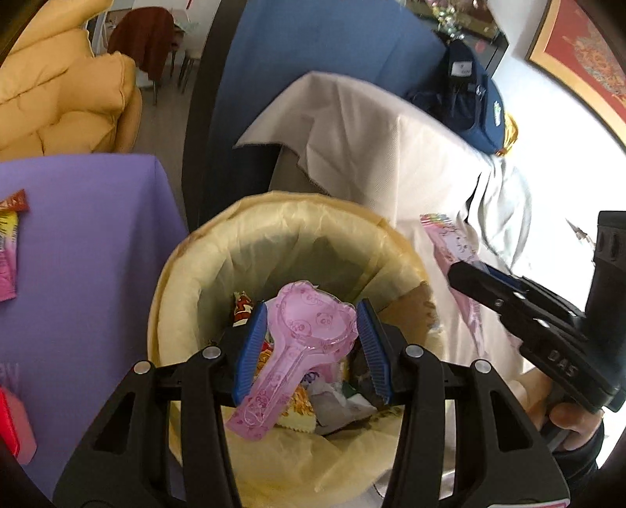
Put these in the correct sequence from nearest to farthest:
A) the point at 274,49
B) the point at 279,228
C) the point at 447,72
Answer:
the point at 279,228 → the point at 274,49 → the point at 447,72

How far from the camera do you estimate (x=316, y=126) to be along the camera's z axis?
37.0 centimetres

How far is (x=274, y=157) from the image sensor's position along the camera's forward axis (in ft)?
1.76

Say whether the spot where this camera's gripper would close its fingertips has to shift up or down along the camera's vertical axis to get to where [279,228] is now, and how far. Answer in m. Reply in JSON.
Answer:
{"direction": "up", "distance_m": 0.054}

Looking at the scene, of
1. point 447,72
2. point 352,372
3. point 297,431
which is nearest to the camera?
point 297,431

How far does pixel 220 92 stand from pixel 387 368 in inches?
18.88

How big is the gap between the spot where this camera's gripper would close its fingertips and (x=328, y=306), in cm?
1.1

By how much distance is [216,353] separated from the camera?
7.4 cm

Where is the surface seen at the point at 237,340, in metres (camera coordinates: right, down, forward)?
(-0.028, 0.035, 0.086)

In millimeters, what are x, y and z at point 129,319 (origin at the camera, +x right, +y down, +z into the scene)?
(-135, 52, 136)

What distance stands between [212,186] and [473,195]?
0.76 m

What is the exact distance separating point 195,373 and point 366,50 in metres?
0.61

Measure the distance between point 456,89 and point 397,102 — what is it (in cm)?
33.2

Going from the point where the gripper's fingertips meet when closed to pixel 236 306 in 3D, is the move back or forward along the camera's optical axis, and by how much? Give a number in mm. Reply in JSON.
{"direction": "forward", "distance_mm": 77}

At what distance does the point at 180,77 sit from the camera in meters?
2.08

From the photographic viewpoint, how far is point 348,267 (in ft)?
0.81

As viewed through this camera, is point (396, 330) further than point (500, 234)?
No

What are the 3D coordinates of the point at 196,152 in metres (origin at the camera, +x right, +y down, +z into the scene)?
(-0.304, -0.259, 0.549)

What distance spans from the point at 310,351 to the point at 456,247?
113 mm

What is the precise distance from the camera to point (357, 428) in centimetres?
13.4

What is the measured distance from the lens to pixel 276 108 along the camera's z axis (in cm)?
41.3

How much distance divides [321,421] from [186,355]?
0.11 meters

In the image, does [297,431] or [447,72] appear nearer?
[297,431]

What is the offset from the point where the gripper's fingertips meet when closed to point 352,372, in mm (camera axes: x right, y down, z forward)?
(36, 70, 53)

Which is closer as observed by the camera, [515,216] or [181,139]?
[515,216]

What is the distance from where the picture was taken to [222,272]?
7.29 inches

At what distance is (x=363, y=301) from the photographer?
0.373 feet
